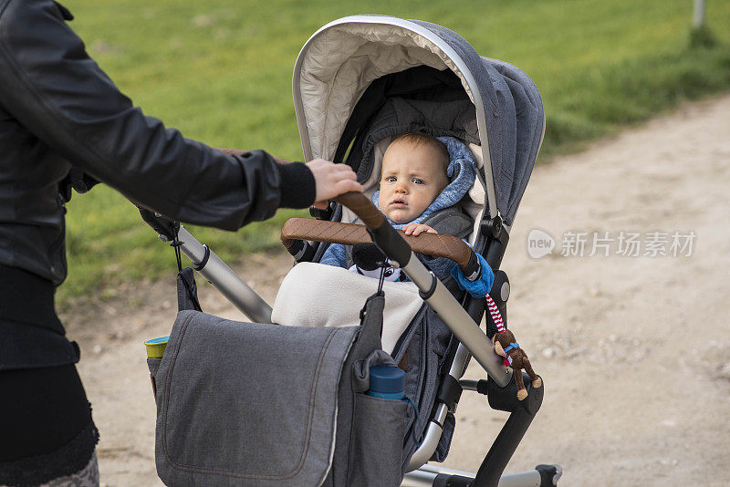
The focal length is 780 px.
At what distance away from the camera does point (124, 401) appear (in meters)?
3.82

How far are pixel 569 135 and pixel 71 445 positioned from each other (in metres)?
6.60

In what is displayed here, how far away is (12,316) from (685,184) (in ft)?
18.7

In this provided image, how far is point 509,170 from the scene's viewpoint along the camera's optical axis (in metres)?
2.70

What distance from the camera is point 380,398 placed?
6.26 feet

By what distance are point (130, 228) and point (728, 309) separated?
394 cm

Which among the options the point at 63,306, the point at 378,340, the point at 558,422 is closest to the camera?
the point at 378,340

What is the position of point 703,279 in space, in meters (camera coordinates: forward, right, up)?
(4.63, 2.01, -0.21)

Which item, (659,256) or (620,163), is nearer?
(659,256)

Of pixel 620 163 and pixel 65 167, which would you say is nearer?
pixel 65 167

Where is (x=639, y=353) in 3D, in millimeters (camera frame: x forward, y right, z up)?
(3992, 1404, -563)

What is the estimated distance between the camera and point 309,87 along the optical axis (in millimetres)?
2881

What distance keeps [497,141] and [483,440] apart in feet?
4.88

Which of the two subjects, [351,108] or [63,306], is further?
[63,306]

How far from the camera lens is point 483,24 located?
40.7ft

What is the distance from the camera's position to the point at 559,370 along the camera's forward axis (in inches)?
153

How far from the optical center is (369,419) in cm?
193

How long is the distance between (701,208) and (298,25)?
342 inches

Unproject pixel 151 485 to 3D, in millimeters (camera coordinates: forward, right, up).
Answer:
(3160, -867, -982)

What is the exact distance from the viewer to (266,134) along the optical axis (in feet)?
24.3

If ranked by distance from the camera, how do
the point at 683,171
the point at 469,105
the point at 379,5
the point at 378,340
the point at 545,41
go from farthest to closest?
the point at 379,5 → the point at 545,41 → the point at 683,171 → the point at 469,105 → the point at 378,340

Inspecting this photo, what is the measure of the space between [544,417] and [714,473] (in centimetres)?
76

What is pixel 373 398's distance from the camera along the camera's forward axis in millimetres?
1909
